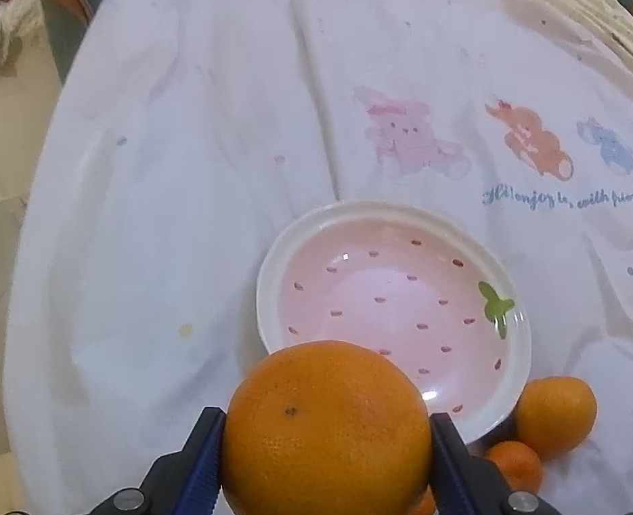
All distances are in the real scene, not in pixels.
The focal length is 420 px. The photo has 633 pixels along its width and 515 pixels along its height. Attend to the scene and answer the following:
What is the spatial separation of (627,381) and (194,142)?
43.5 cm

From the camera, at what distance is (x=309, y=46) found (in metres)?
0.489

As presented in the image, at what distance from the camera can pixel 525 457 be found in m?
0.206

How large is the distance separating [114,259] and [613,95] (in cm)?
82.5

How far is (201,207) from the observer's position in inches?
12.46

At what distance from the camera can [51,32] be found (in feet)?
1.271

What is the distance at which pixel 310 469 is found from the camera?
3.37 inches

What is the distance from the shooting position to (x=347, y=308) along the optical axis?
0.296 m

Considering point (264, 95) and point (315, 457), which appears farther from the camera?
point (264, 95)

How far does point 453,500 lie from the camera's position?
0.254 ft

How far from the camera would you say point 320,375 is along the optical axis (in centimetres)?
10.2

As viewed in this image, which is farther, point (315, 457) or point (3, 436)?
point (3, 436)

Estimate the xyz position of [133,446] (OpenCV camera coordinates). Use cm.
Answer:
(-10.4, 10.3, 20.0)

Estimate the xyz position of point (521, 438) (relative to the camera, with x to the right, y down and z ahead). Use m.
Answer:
(0.132, 0.112, 0.226)

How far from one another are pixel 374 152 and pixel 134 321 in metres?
0.270

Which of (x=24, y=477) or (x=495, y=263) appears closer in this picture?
(x=24, y=477)

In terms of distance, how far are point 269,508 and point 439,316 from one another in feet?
0.797

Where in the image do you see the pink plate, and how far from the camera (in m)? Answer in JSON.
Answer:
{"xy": [516, 354], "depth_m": 0.268}
